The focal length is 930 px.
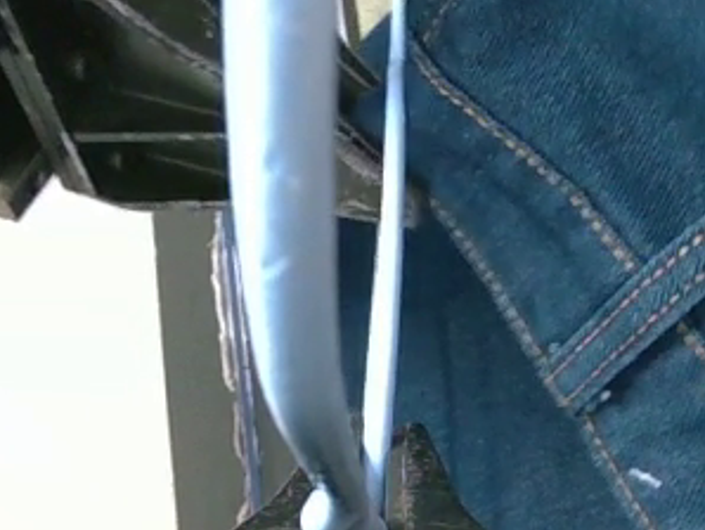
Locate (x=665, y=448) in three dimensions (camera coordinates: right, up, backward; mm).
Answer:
(66, -39, -191)

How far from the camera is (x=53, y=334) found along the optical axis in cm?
50.7

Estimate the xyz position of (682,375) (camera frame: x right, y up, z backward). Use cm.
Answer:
(6.7, -2.2, -18.3)

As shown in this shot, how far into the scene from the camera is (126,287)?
1.455ft

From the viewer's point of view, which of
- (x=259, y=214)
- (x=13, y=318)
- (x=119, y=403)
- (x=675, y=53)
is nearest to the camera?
(x=259, y=214)

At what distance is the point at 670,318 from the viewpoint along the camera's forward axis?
182 millimetres

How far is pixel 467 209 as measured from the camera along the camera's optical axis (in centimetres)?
21.7

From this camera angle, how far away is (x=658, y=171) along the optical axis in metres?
0.177

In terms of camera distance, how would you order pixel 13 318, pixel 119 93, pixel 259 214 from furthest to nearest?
pixel 13 318 → pixel 119 93 → pixel 259 214

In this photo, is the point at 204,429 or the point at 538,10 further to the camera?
the point at 204,429

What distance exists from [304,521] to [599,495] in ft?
0.460

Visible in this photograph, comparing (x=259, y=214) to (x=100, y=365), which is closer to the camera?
(x=259, y=214)

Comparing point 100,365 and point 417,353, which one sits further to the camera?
point 100,365

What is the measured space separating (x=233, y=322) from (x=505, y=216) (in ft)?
0.579

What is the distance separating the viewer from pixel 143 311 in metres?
0.426

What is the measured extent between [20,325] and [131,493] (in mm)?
180

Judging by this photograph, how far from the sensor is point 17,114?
0.219 metres

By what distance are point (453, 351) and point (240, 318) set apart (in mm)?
121

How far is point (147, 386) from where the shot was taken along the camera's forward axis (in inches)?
16.25

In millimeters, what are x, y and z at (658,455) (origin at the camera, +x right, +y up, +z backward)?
(66, -41, -193)

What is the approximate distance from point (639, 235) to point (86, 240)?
363 millimetres

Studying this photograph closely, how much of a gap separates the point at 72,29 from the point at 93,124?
2.2 cm

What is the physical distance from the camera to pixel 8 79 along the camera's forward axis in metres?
0.213
